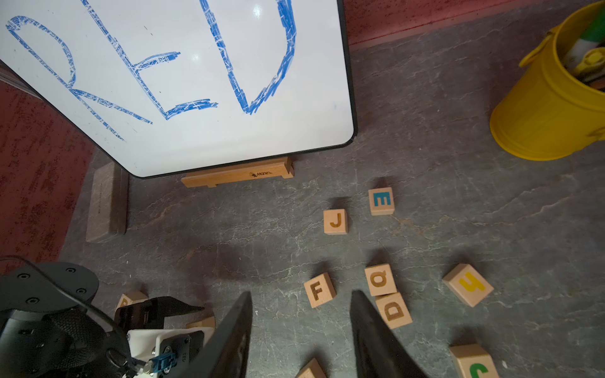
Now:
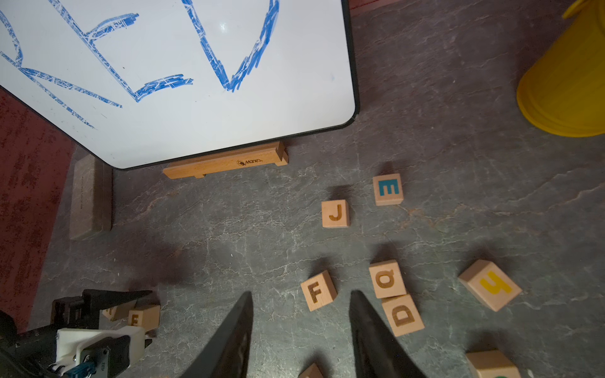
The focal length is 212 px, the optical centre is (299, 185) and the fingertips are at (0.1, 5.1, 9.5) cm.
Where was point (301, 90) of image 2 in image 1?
[308, 115]
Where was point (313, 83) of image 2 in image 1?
[318, 109]
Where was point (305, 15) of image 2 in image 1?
[315, 59]
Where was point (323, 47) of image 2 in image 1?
[328, 82]
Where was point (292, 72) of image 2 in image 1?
[302, 101]
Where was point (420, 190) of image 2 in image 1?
[409, 203]
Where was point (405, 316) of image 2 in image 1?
[396, 311]
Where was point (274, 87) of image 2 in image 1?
[286, 112]
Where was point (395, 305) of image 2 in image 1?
[387, 302]
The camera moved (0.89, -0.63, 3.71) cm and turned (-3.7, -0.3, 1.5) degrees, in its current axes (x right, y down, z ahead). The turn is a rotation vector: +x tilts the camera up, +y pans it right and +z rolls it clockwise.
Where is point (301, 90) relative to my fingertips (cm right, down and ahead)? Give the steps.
Match in image 1: (308, 115)
Lens distortion: small
Corrected for the turn = (308, 115) rotated by (3.7, 0.3, -1.5) degrees = (307, 99)
Shift in y = 99 - 90 = 9 px, too small to triangulate
Estimated depth ≈ 22.1 cm
Right of the camera ≈ 0.2 cm
Down from the camera ≈ -9.2 cm
From the fingertips = (right, down, depth) - fingertips = (0.2, -9.2, 22.1) - (0.1, 5.1, 9.5) = (0.1, -14.3, 12.6) cm
Between the fingers? no
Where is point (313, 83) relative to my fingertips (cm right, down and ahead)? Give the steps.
Match in image 1: (318, 109)
Lens distortion: small
Corrected for the turn = (318, 109) rotated by (3.7, 0.3, -1.5) degrees = (317, 93)
Shift in y = 93 - 83 = 10 px
Pixels from centre = 93 - 185 = -92 px
Depth = (focal length · move down - pixels from centre · move ahead) / shift = (212 · (-0.63) - (-92) · 3.71) / 10 = (-133.56 - (-341.32)) / 10 = 207.76 / 10 = 20.8 cm
Right of the camera ≈ 1.4 cm
Down from the camera ≈ -9.3 cm
From the fingertips = (right, down, depth) - fingertips = (1.4, -9.3, 20.8) - (0.1, 5.1, 9.5) = (1.3, -14.4, 11.3) cm
Between the fingers? no
